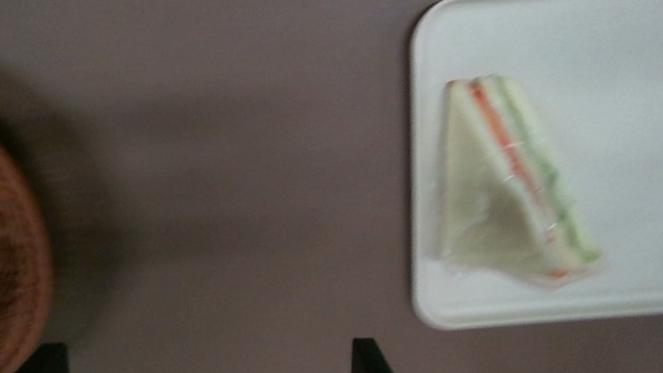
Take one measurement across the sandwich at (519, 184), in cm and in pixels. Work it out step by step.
Actual size ≈ 15.3 cm
Edge pixels: (518, 278), (521, 92)
Size in the image = √((521 - 518)² + (278 - 92)²) = 186 px
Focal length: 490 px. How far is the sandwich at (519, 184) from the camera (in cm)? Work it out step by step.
Distance from the camera = focal length × actual size / size in the image = 490 × 15.3 / 186 = 40.3 cm
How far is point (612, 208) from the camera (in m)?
0.381
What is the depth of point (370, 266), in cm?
40.1
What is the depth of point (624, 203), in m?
0.380
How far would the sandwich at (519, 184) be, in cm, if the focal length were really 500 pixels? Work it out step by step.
Distance from the camera = focal length × actual size / size in the image = 500 × 15.3 / 186 = 41.1 cm
